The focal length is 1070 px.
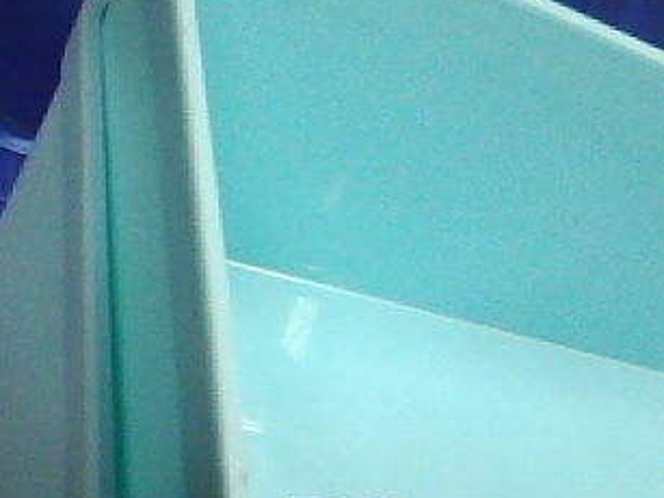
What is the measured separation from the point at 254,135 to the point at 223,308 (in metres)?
0.119

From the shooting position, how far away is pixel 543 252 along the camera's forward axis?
28.9 centimetres

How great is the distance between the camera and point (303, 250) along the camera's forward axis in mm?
270

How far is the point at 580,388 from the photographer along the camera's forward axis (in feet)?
1.033

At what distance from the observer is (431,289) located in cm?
29.1

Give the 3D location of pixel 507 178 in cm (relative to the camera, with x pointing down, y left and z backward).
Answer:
(-1.7, -4.2, -26.7)

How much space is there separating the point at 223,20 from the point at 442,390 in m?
0.118

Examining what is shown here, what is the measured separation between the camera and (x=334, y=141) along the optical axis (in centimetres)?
24.6

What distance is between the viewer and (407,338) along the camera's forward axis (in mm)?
288

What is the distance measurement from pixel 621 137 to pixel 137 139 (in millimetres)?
147

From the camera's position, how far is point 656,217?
0.289 metres

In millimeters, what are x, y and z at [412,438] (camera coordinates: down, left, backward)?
(46, -19, -266)

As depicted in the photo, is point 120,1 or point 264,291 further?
point 264,291

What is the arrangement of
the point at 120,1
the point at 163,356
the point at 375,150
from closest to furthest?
the point at 163,356 < the point at 120,1 < the point at 375,150

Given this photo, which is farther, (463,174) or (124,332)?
(463,174)

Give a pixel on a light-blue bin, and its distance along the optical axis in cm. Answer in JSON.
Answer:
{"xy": [524, 230], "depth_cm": 28.2}

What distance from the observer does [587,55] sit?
247 mm

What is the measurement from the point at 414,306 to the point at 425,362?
1.8cm
